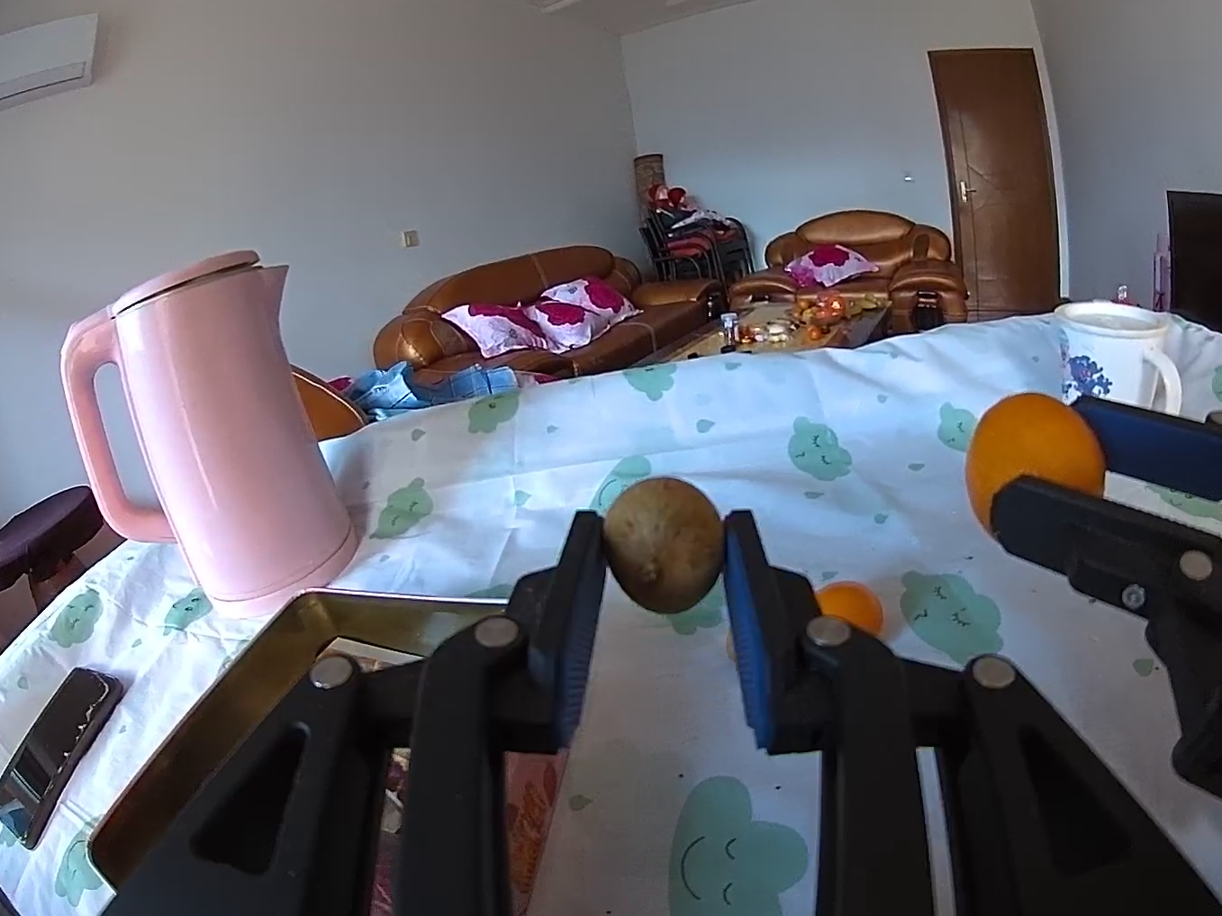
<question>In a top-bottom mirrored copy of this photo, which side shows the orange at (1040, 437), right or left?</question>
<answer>right</answer>
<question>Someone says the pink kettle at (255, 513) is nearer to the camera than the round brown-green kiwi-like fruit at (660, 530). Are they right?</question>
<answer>no</answer>
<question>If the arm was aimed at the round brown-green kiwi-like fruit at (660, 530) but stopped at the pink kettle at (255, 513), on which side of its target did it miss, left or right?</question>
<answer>left</answer>
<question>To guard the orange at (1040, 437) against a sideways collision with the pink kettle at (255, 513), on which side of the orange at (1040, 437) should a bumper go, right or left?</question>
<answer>left</answer>
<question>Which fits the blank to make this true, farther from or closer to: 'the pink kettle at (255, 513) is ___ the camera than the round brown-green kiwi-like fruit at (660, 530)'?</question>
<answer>farther from</answer>
